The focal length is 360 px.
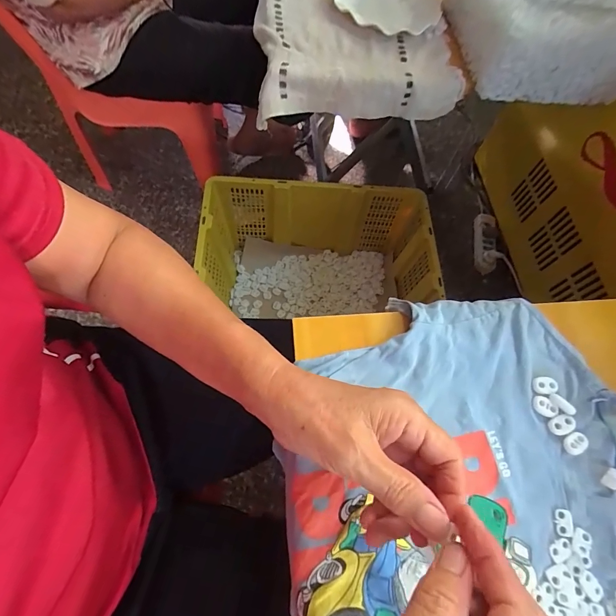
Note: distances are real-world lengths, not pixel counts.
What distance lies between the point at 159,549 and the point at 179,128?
76.4 centimetres

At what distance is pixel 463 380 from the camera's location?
31.3cm

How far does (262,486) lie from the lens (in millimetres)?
753

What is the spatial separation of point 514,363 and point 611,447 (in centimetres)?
9.9

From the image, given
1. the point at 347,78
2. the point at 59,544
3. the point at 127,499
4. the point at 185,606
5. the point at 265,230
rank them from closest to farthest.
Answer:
the point at 59,544, the point at 127,499, the point at 185,606, the point at 347,78, the point at 265,230

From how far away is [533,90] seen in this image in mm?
518

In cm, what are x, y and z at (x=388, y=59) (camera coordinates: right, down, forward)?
(12.9, -39.6, 54.9)

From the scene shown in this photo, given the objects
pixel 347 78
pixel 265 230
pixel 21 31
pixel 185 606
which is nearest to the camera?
pixel 185 606

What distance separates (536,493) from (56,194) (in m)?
0.43

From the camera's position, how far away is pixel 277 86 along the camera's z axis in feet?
1.72

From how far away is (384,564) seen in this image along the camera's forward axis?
25.4 centimetres

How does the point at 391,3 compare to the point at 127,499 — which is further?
the point at 391,3

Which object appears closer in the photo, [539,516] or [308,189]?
[539,516]

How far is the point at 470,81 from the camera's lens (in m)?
0.54

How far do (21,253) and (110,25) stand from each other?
1.972 ft

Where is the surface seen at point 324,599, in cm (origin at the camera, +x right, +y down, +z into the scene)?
(1.3, 19.9, 24.9)

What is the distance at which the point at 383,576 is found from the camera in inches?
9.92

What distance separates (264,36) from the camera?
1.798 feet

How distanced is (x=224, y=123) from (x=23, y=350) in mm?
1090

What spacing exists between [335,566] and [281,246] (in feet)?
2.46

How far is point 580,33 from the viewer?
0.45 m

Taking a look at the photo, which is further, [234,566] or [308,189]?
[308,189]

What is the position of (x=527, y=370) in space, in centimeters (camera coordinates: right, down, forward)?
(20.4, 5.7, 31.8)
